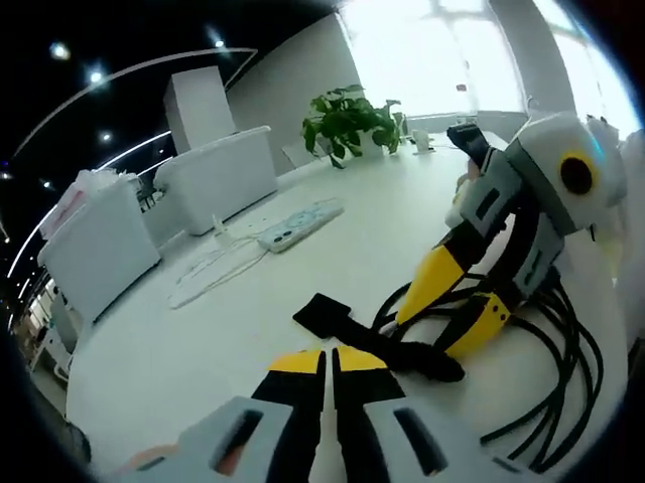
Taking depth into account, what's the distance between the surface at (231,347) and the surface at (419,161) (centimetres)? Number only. 66.4
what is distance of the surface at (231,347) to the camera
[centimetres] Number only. 16.8
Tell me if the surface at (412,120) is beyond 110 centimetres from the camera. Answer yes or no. yes
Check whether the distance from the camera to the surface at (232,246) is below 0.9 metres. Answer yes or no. yes
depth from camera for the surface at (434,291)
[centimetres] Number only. 10.4
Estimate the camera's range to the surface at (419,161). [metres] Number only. 0.585
